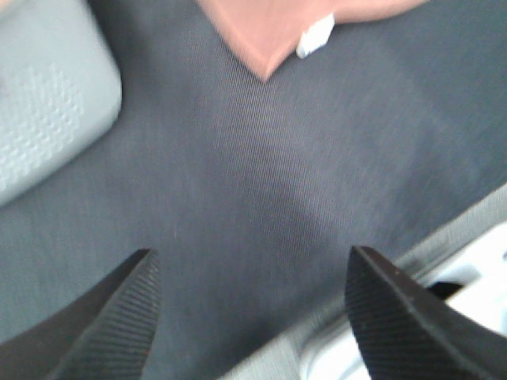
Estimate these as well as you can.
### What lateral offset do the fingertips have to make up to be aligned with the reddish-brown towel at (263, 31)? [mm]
right 15 millimetres

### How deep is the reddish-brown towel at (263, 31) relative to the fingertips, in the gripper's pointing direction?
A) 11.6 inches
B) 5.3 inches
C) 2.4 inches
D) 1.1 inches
A

